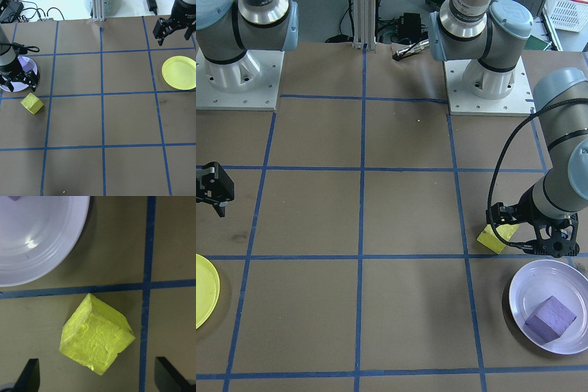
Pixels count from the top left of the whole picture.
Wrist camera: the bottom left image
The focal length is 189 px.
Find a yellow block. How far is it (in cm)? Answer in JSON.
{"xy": [96, 339], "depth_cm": 20.1}
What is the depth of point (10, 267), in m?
0.225
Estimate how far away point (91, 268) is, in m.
0.235
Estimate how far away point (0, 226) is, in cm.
21.5
